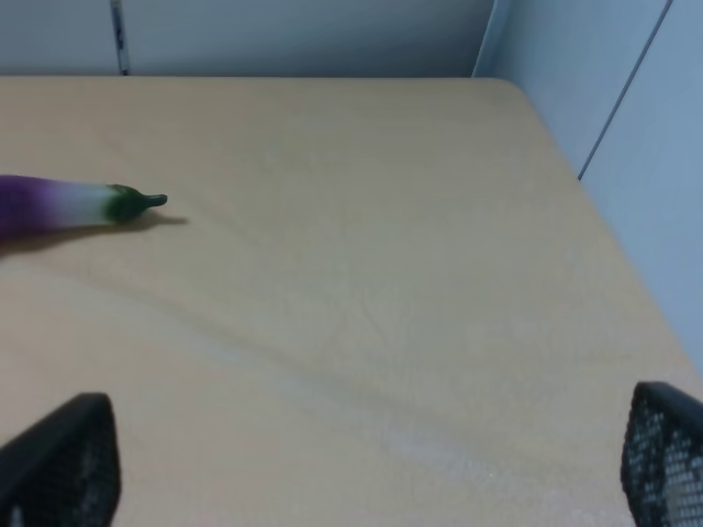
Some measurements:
- Is the spot at pixel x=558, y=208 less than 15 inches out from the lens?
= Nope.
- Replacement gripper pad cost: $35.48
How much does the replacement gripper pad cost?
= The replacement gripper pad costs $35.48.
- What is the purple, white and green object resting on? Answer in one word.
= Table
- Depth-wise, the spot at pixel x=40, y=57 or the spot at pixel x=333, y=391: which comes first?
= spot at pixel x=333, y=391
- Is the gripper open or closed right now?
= It is open.
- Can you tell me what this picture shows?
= A purple and white eggplant with a green stem end lies at the left of a light tan tabletop, with grey panels behind it and two dark gripper fingertips in the lower corners.
